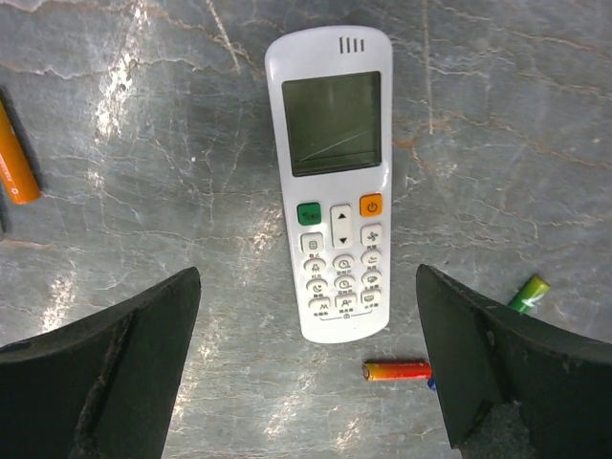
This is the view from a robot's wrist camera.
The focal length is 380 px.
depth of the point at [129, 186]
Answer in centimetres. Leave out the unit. 16.1
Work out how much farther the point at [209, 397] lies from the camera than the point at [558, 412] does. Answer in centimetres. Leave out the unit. 16.6
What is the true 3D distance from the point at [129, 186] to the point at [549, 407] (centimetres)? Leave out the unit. 16.1
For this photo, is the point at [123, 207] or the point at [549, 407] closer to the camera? point at [549, 407]
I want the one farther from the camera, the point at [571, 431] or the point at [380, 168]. point at [380, 168]
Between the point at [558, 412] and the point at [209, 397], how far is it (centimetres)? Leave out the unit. 20.9
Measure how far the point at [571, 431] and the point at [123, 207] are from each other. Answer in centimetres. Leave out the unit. 16.8
